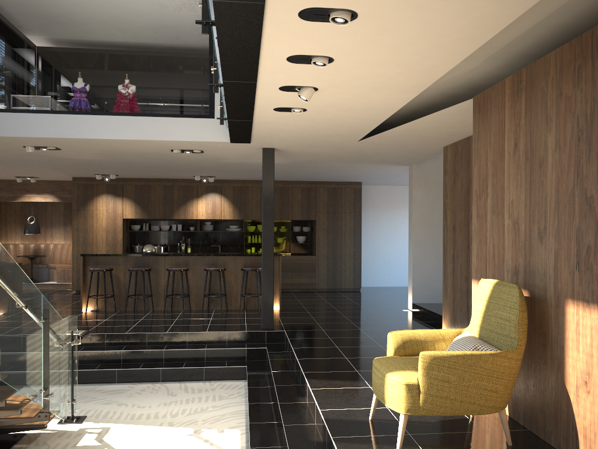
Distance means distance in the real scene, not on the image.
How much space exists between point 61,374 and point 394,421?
3.36 meters

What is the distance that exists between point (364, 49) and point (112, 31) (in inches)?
1145

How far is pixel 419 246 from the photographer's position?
9.51 metres

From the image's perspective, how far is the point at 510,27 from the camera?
3.94m

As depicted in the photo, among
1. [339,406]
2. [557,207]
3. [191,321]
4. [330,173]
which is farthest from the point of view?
[330,173]

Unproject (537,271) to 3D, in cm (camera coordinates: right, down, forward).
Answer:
(171, 29, 370)

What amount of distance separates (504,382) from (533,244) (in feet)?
3.38

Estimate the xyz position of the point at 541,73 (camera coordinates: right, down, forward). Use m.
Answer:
(1.72, -1.11, 3.67)

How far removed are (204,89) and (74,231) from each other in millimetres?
19289

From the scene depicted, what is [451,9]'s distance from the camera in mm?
2886

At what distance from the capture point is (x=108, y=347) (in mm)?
7229

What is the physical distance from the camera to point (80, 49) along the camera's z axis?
29106 mm

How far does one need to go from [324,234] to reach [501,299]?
29.9 feet

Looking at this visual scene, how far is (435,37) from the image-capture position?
10.8 feet

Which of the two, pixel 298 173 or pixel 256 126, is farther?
pixel 298 173

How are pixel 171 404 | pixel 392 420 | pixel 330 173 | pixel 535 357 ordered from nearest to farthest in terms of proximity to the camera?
pixel 535 357, pixel 392 420, pixel 171 404, pixel 330 173

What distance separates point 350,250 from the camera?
12.8 m

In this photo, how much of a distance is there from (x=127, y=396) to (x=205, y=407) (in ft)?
3.54

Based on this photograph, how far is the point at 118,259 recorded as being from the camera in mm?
9403

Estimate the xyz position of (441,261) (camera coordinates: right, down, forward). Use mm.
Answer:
(2619, 550, 9497)

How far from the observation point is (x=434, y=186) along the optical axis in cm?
950

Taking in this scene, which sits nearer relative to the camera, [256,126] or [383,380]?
[383,380]

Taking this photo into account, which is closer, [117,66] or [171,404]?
[171,404]
